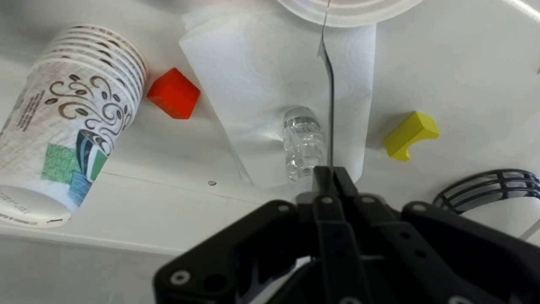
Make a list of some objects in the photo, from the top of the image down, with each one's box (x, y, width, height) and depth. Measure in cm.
1. white napkin: [180, 1, 195, 186]; 31.0 cm
2. patterned paper cup: [0, 59, 136, 169]; 22.9 cm
3. red block: [147, 68, 53, 51]; 32.3 cm
4. clear plastic bottle: [283, 107, 43, 88]; 36.6 cm
5. yellow arch block: [383, 111, 57, 51]; 37.5 cm
6. black wire basket: [433, 169, 107, 45]; 50.2 cm

